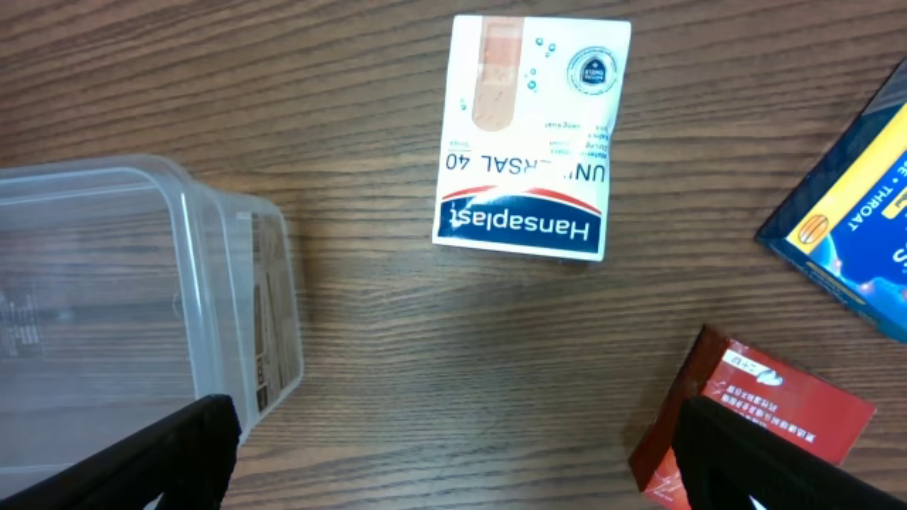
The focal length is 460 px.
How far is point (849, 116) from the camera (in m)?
0.225
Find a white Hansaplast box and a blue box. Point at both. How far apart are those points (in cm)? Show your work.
White Hansaplast box: at (532, 135), depth ~ 20.6 cm
Blue box: at (858, 199), depth ~ 19.9 cm
Difference across the image ~ 14.5 cm
Depth difference = 20.6 - 19.9 = 0.7 cm
Distance = sqrt(difference across the image**2 + depth difference**2) = sqrt(14.5**2 + 0.7**2) = 14.5 cm
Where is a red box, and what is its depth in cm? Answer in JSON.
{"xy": [782, 401], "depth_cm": 20.9}
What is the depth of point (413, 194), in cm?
25.3
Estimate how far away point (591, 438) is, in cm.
25.0
